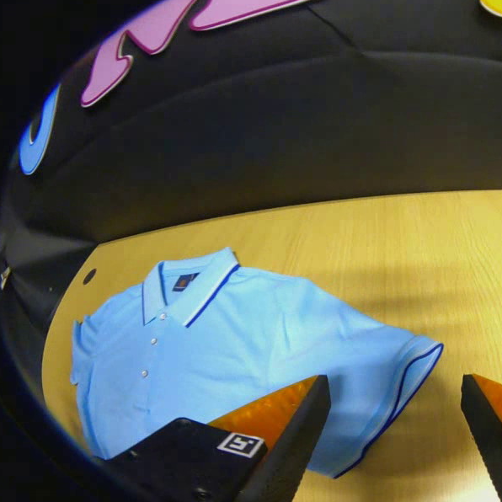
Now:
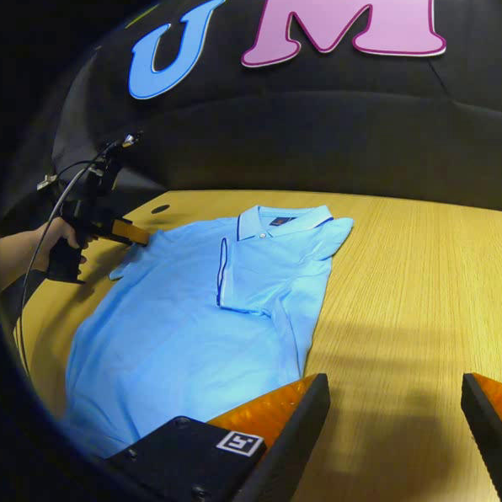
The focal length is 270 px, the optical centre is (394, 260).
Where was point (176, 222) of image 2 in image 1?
[99, 298]
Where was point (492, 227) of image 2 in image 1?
[460, 223]
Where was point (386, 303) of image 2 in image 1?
hidden
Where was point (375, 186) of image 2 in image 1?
[290, 194]
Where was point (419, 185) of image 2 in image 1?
[348, 180]
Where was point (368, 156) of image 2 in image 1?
[264, 159]
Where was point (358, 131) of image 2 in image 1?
[238, 131]
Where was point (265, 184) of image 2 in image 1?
[173, 220]
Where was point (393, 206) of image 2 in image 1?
[318, 220]
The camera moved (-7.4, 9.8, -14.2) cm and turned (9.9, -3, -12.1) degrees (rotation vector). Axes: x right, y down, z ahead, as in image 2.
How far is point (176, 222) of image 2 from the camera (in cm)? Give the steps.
Match in image 1: (99, 298)
Lens distortion: too large to triangulate
Depth ≈ 41.7 cm
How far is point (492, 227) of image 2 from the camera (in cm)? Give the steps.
Match in image 1: (460, 223)
Lens distortion: too large to triangulate
Depth ≈ 45.9 cm
